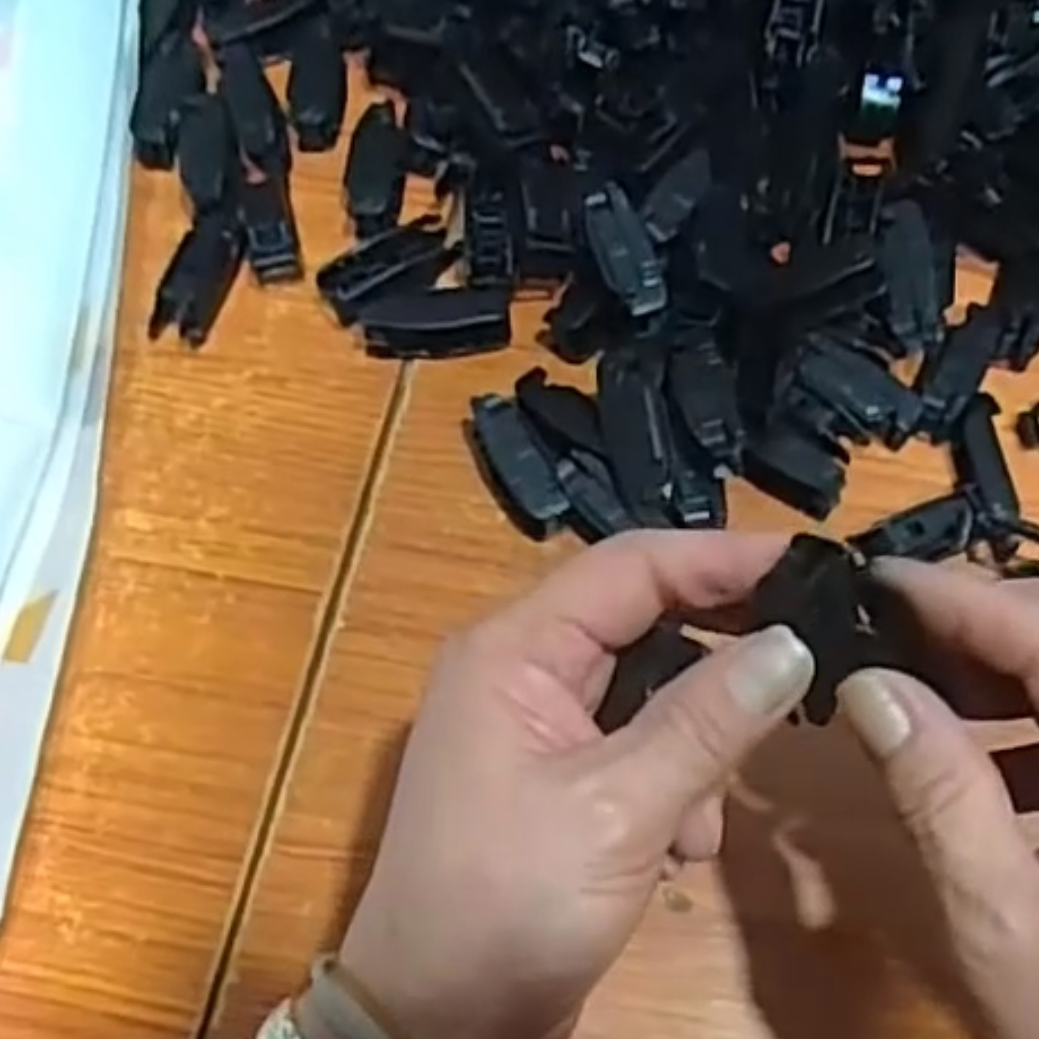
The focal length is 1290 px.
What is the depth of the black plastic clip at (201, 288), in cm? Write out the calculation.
Endpoints: (219, 210), (158, 336)
Real size ≈ 4.8 cm
Size in the image = √((219 - 158)² + (336 - 210)²) = 140 px
Distance = focal length · real size / size in the image = 1290 · 4.8 / 140 = 44.2 cm
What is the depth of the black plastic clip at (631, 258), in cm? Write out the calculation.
Endpoints: (593, 192), (655, 315)
Real size ≈ 4.5 cm
Size in the image = √((655 - 593)² + (315 - 192)²) = 138 px
Distance = focal length · real size / size in the image = 1290 · 4.5 / 138 = 42.1 cm
